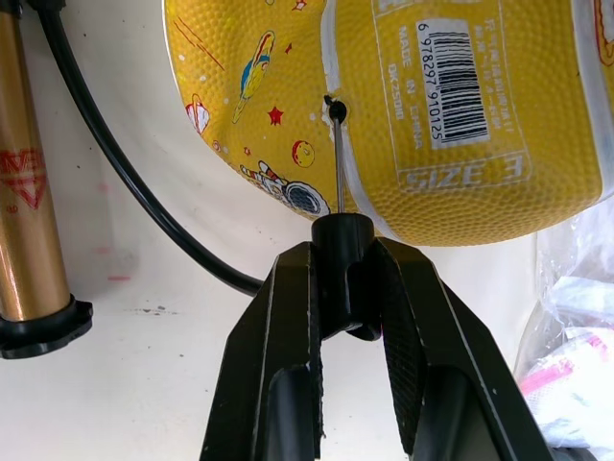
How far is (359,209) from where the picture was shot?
11.8 centimetres

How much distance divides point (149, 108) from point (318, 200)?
10.4 cm

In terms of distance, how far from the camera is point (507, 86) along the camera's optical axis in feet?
0.312

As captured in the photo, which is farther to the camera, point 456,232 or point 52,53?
point 52,53

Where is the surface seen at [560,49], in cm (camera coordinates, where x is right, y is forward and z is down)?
(6.3, 9.2, -4.3)

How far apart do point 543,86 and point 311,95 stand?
0.062 metres

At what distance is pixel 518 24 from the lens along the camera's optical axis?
9.2 cm

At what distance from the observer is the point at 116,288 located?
8.14 inches

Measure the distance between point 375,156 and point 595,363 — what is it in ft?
1.265

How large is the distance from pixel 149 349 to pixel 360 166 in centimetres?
18.5

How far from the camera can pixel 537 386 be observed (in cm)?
36.8

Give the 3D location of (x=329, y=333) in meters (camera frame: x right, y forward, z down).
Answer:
(0.006, 0.091, 0.026)

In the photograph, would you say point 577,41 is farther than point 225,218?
No

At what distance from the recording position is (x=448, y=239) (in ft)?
0.384

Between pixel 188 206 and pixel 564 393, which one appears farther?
pixel 564 393

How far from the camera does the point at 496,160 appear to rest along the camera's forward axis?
9.7 cm

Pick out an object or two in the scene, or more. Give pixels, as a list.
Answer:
- needle [338,162]

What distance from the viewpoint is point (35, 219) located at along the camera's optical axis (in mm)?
159
